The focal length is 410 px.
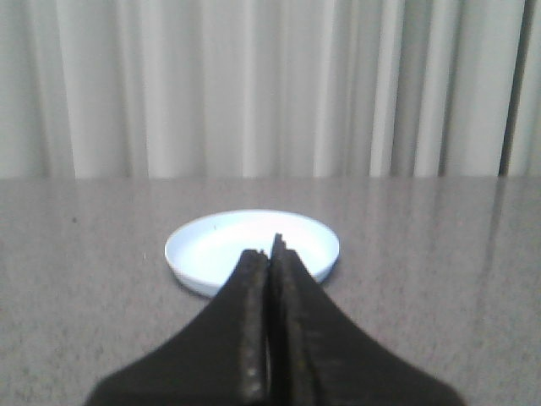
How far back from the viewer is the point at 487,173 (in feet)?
2.59

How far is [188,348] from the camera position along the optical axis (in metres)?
0.07

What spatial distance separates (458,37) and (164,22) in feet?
1.67

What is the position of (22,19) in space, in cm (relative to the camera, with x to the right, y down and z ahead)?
(-40.4, -26.8, 67.8)

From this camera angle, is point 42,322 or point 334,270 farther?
point 334,270

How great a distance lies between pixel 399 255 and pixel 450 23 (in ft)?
1.52

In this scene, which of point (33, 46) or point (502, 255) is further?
point (33, 46)

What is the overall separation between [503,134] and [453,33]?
0.21 m

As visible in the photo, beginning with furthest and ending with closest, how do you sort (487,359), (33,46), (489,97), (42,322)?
(489,97) > (33,46) > (42,322) > (487,359)

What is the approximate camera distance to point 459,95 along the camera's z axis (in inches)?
30.38

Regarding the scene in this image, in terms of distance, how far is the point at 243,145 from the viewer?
746 mm

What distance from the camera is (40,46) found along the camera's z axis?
27.14 inches

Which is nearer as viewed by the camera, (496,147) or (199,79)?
(199,79)

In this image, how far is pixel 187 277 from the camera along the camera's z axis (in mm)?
373

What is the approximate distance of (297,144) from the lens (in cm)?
76.6

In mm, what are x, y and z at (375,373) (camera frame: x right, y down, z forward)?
(16, 29, 63)

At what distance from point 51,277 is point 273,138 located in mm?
442

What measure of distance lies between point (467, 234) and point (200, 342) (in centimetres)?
51.0

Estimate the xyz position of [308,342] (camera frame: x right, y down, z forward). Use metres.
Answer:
(0.006, 0.027, 0.072)

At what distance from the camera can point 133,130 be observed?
29.12 inches

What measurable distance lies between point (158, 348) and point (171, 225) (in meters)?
0.49

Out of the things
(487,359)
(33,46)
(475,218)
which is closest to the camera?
(487,359)

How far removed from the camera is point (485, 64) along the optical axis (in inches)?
29.24
